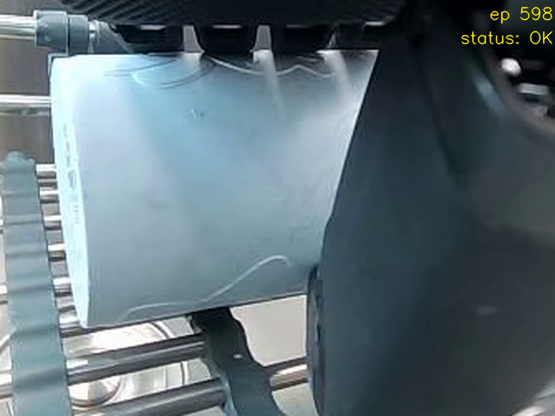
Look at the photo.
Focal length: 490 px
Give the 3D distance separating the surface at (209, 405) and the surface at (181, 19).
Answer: about 7.9 centimetres
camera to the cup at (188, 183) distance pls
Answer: about 9.0 centimetres
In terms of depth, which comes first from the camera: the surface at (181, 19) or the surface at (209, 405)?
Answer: the surface at (181, 19)
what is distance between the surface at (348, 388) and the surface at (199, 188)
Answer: about 4.2 centimetres
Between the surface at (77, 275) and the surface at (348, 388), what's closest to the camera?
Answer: the surface at (348, 388)
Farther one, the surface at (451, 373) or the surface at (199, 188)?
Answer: the surface at (199, 188)
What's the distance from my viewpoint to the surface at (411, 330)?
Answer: about 6.6 centimetres
